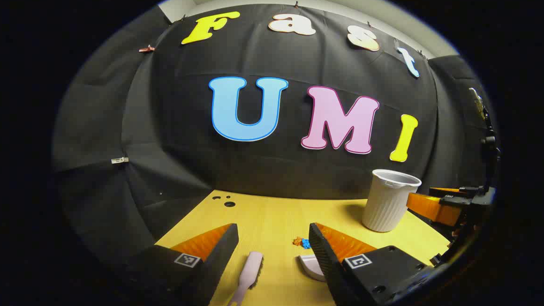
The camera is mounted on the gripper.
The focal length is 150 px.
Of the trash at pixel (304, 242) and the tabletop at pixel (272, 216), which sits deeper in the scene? tabletop
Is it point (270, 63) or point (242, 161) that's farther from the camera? point (242, 161)
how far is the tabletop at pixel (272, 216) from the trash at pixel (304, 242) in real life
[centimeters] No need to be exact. 20
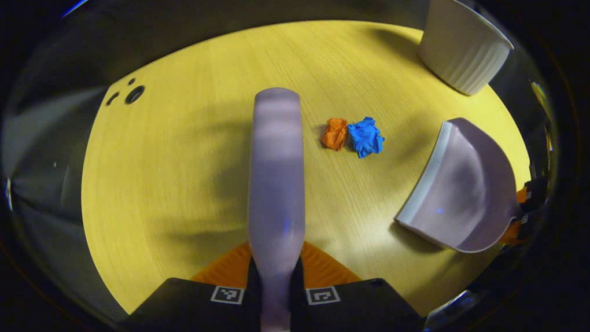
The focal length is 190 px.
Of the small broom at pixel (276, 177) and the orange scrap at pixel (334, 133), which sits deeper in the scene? orange scrap
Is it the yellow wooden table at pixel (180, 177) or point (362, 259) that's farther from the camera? yellow wooden table at pixel (180, 177)
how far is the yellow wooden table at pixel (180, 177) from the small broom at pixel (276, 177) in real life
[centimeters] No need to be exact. 15
